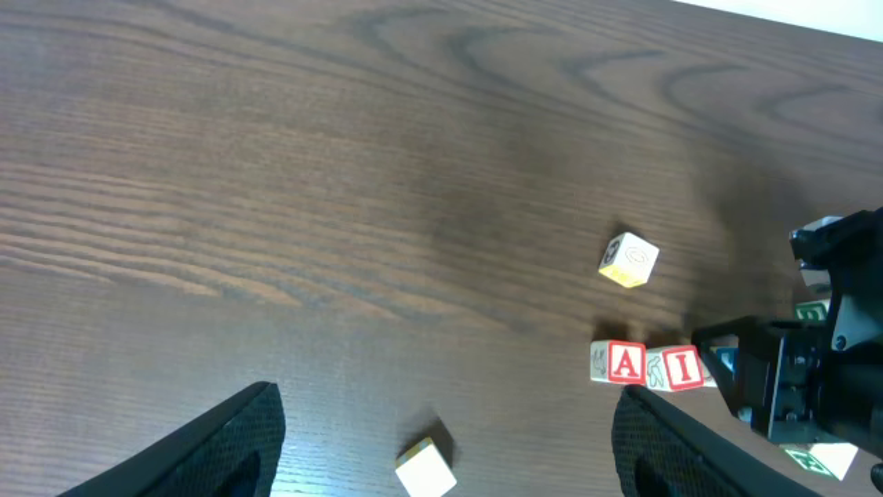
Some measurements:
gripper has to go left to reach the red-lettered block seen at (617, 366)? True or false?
false
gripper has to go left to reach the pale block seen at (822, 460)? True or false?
false
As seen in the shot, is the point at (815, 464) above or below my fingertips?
below
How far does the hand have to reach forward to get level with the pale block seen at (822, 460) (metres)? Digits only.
0.156
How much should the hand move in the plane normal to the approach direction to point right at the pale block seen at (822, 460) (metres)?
right: 0.280, down: 0.213
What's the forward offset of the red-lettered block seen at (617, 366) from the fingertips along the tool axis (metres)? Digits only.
0.184
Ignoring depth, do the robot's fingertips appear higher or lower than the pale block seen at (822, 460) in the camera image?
higher
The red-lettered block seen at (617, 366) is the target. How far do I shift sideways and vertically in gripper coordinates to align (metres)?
right: 0.126, down: 0.148
